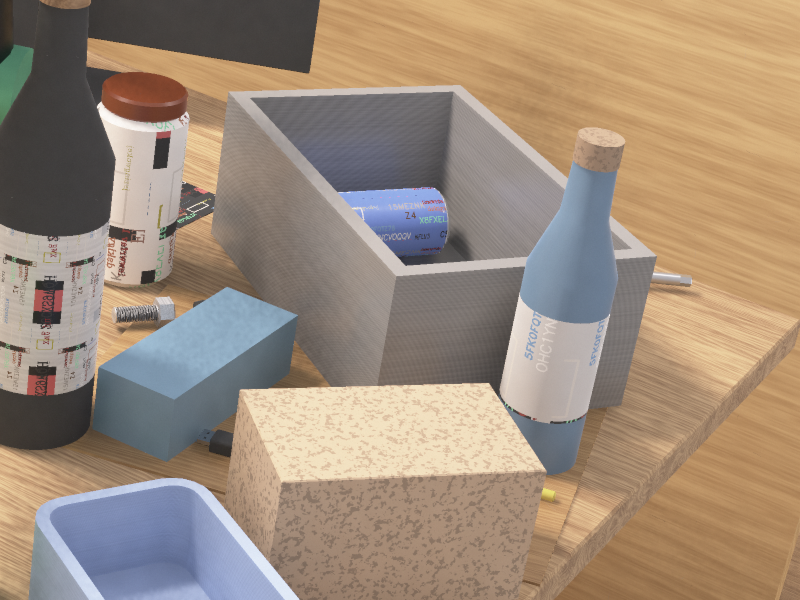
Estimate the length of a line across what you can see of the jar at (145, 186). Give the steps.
Real size ≈ 15.5 cm
Edge pixels: (141, 72), (149, 284)
Size in the image = √((149 - 141)² + (284 - 72)²) = 212 px
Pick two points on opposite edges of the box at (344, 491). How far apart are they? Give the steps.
Real size ≈ 19.0 cm
Edge pixels: (226, 491), (541, 491)
Size in the image = 541 - 226 = 315 px
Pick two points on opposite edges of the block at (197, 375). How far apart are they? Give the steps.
Real size ≈ 7.4 cm
Edge pixels: (162, 327), (228, 417)
Size in the image = √((228 - 162)² + (417 - 327)²) = 112 px
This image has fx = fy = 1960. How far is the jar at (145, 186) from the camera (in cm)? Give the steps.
Distance from the camera = focal length × real size / size in the image = 1960 × 15.5 / 212 = 143.3 cm
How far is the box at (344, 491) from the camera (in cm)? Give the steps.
Distance from the camera = focal length × real size / size in the image = 1960 × 19.0 / 315 = 118.2 cm
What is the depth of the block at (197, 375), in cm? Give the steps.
Distance from the camera = focal length × real size / size in the image = 1960 × 7.4 / 112 = 129.5 cm
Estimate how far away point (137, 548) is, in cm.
112.6
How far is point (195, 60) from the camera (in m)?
2.001
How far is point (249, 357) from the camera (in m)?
1.293
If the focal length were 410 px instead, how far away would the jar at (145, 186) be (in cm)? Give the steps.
Distance from the camera = focal length × real size / size in the image = 410 × 15.5 / 212 = 30.0 cm
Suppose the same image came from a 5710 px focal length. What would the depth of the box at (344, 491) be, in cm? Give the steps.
Distance from the camera = focal length × real size / size in the image = 5710 × 19.0 / 315 = 344.4 cm
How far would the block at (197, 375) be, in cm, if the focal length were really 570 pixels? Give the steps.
Distance from the camera = focal length × real size / size in the image = 570 × 7.4 / 112 = 37.7 cm
